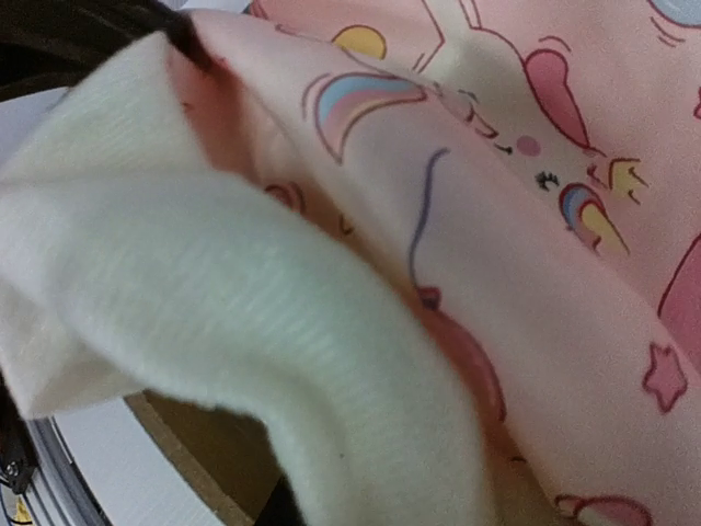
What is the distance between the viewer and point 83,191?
0.142ft

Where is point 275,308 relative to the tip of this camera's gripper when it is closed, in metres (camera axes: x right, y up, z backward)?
(-0.008, 0.046, 0.043)

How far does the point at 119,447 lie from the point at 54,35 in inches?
10.69

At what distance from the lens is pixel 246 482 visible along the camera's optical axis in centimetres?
9.6

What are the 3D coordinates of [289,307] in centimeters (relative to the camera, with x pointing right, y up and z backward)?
(-0.7, -0.6, -5.0)

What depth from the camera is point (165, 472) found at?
203mm

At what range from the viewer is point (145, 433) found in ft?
0.707

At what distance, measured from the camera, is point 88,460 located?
0.744 feet

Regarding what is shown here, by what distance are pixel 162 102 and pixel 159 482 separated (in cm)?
24.9

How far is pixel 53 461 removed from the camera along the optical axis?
0.234 m

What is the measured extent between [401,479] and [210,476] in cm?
7.5

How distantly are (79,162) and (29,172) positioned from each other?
1.1 cm

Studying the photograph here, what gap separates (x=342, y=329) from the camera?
0.165 ft

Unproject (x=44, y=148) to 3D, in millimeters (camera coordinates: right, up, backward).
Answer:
(-49, 19, -47)

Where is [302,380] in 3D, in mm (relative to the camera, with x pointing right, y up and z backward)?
(-5, -16, -50)

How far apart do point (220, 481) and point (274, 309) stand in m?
0.073

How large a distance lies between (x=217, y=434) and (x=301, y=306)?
84 millimetres

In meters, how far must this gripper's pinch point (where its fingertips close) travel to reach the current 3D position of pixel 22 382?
0.079

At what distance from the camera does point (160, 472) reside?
204 millimetres

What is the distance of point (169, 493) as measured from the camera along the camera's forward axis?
7.81 inches
